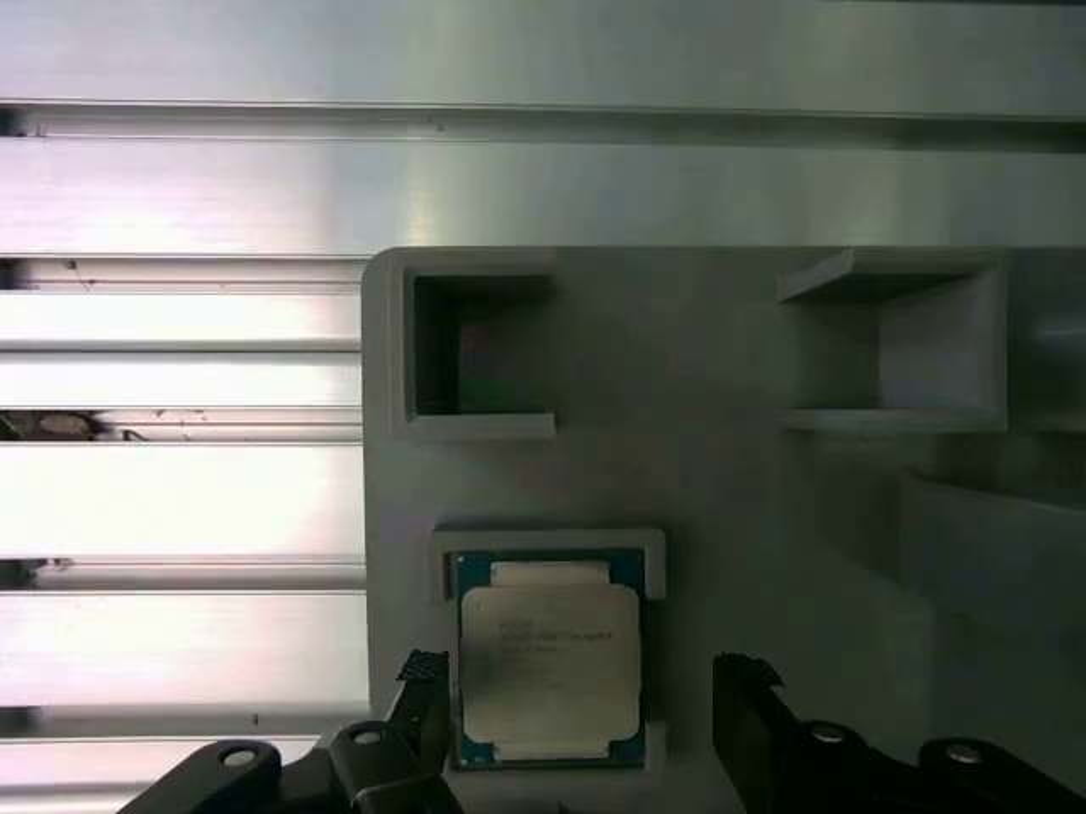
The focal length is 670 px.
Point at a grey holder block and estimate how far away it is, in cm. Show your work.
Pixel: (922, 346)
Opposite edges: (810, 340), (1005, 340)
Apparent size = 1005 − 810 = 195 px
Physical size ≈ 4.6 cm
Depth = focal length × physical size ÷ apparent size = 670 × 4.6 ÷ 195 = 15.8 cm
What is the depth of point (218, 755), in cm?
9.6
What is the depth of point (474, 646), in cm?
15.9
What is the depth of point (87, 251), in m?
0.174
